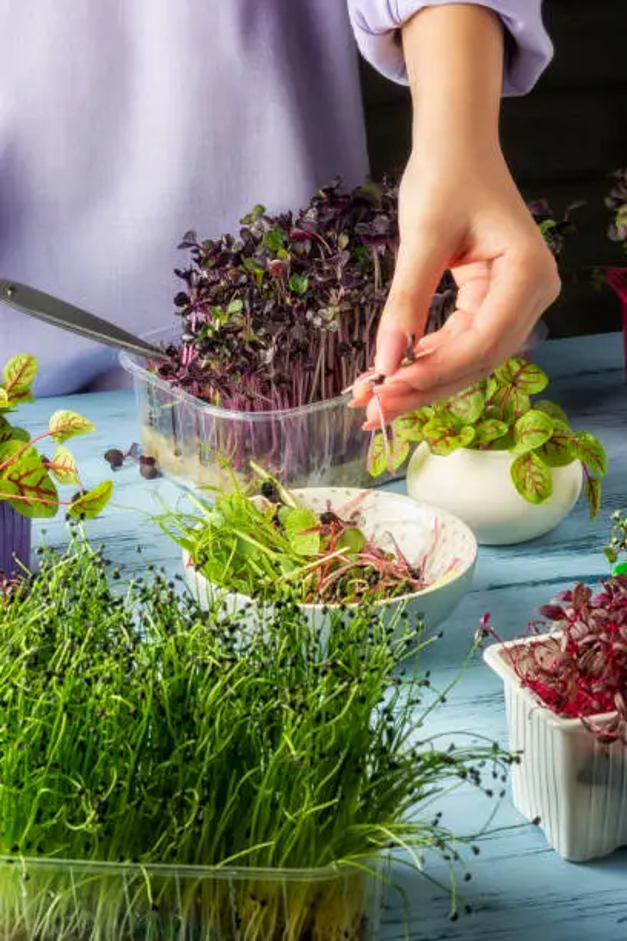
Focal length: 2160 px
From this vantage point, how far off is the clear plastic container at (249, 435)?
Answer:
42.3 inches
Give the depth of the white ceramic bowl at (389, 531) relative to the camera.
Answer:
39.6 inches
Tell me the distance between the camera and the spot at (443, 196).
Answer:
36.1 inches
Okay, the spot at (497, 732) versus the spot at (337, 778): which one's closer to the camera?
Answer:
The spot at (337, 778)
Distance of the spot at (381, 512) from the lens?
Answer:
39.8 inches
